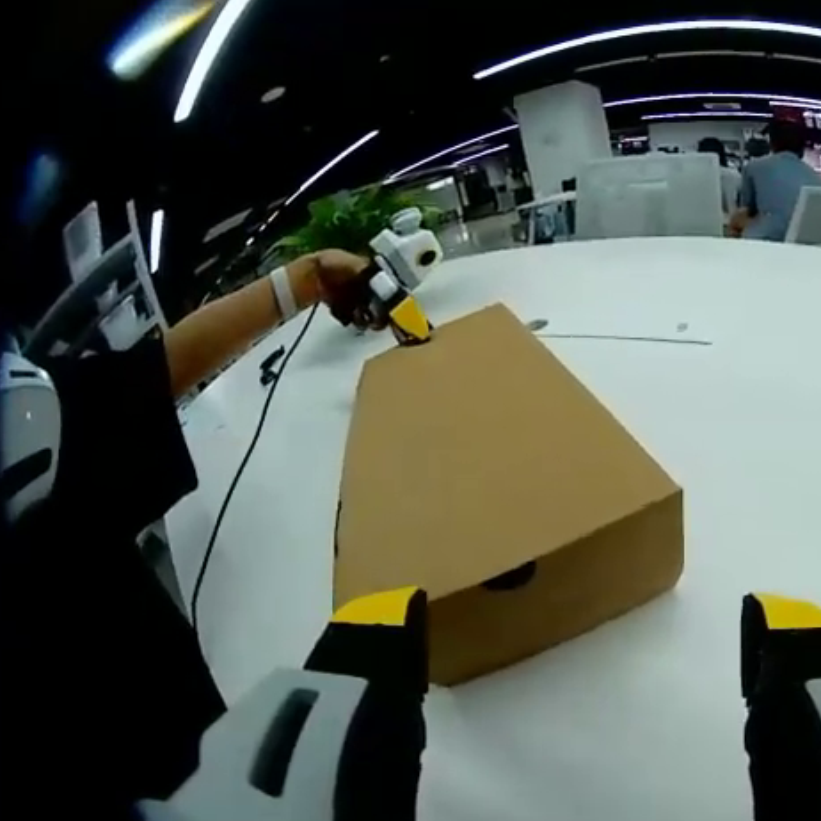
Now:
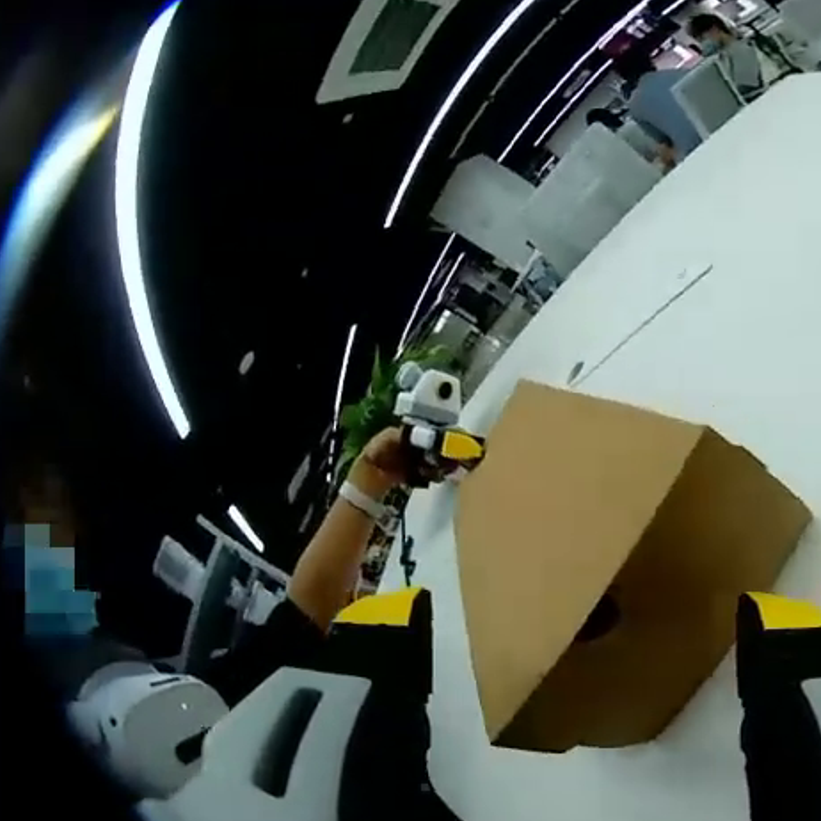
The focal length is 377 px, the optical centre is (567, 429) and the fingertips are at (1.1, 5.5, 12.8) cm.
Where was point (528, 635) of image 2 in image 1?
[424, 550]
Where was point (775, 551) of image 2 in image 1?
[652, 587]
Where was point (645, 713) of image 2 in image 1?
[472, 659]
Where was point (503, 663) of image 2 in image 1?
[375, 552]
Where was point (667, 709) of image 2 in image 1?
[490, 663]
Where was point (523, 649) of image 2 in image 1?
[407, 558]
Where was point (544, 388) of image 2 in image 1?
[520, 326]
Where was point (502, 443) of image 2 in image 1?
[450, 344]
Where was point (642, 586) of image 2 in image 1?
[552, 571]
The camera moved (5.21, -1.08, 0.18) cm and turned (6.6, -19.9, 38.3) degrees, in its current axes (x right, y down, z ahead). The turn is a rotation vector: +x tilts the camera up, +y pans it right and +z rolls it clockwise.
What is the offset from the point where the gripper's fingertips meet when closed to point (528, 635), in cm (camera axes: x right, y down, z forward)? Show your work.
Match in image 1: (424, 550)
Lens distortion: noticeable, but triangulation still works here
With the camera's turn undone = (424, 550) rotated by (-6.6, 19.9, -38.3) degrees = (669, 616)
Shift in x = 669 − 528 = 141 px
Pixels from centre = 669 − 567 = 102 px
Depth = (focal length × move right − pixels from centre × move ahead) / shift = (377 × 5.21 − 102 × 0.18) / 141 = (1964.17 − 18.36) / 141 = 1945.81 / 141 = 13.8 cm
Right of the camera ≈ -1.6 cm
Down from the camera ≈ 8.5 cm
Offset = (right, down, depth) − fingertips = (-1.6, 8.5, 13.8) − (1.1, 5.5, 12.8) = (-2.7, 3.0, 1.0) cm
If I closed now, would that point be between the fingertips? no
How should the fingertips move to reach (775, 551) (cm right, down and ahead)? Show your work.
Match in image 1: (652, 587)
Lens distortion: too large to triangulate
Depth by eye ≈ 14.2 cm
Right of the camera ≈ 9.2 cm
Down from the camera ≈ 5.4 cm
Offset = (right, down, depth) − fingertips = (9.2, 5.4, 14.2) − (1.1, 5.5, 12.8) = (8.1, -0.1, 1.4) cm
If I closed now, would that point be between the fingertips? no
